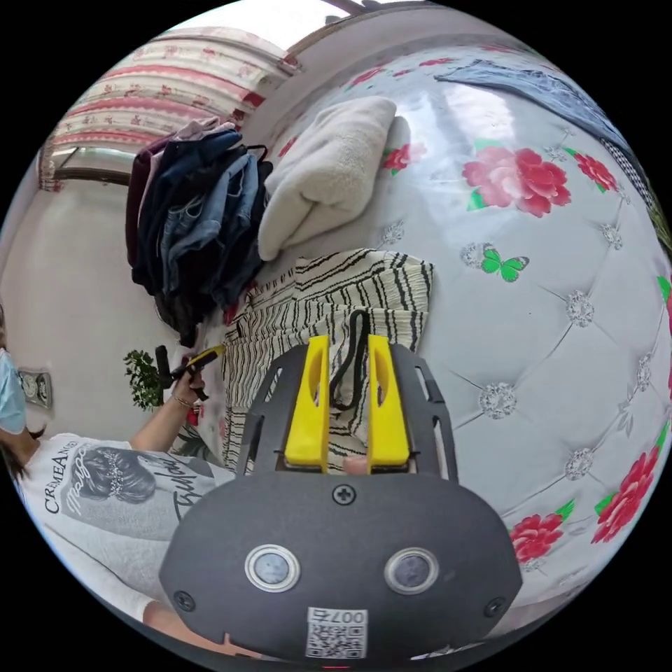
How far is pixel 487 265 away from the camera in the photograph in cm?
17.2

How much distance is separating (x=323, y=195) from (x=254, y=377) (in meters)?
0.381

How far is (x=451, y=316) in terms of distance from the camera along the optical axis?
197mm

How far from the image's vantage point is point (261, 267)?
0.536 meters

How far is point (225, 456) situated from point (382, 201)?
0.851 meters

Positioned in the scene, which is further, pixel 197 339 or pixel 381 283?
pixel 197 339

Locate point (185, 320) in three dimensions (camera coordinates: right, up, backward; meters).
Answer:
(-0.724, 0.095, -0.779)

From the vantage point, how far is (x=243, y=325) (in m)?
0.541

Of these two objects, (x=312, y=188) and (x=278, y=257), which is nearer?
(x=312, y=188)

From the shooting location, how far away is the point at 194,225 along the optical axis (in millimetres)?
283

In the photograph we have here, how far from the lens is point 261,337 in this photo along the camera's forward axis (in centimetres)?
43.9

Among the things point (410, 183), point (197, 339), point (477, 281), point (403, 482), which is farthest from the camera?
point (197, 339)

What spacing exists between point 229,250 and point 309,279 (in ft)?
0.841

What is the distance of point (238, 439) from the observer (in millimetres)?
508

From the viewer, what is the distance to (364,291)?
26.1 centimetres

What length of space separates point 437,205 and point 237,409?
64.1 cm

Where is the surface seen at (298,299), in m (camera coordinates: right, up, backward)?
(-0.073, 0.082, -0.377)

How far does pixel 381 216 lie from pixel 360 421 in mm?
307

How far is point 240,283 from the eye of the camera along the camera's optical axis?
22.87 inches

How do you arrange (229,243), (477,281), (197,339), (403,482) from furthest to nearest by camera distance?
(197,339) > (229,243) > (477,281) > (403,482)

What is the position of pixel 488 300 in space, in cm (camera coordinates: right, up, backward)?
(16.4, 4.3, -17.0)

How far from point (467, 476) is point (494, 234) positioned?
0.904 ft

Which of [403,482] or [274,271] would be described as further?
[274,271]
